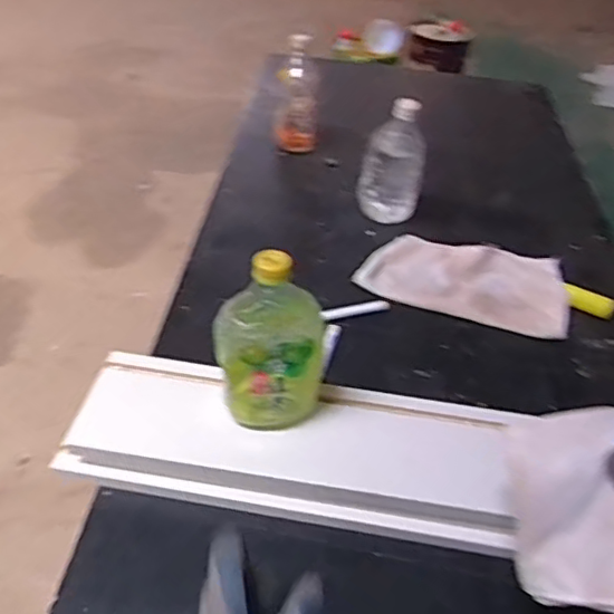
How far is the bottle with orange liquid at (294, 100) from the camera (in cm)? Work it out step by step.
Edge pixels: (300, 33), (294, 153)
True size: about 21.9 cm
Apparent size = sqrt((300 - 294)^2 + (153 - 33)^2) = 120 px
Focal length: about 660 px
Depth = focal length * true size / apparent size = 660 * 21.9 / 120 = 120.4 cm
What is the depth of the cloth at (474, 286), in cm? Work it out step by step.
Edge pixels: (355, 271), (570, 313)
True size: about 31.8 cm
Apparent size = sqrt((570 - 355)^2 + (313 - 271)^2) = 219 px
Depth = focal length * true size / apparent size = 660 * 31.8 / 219 = 95.8 cm
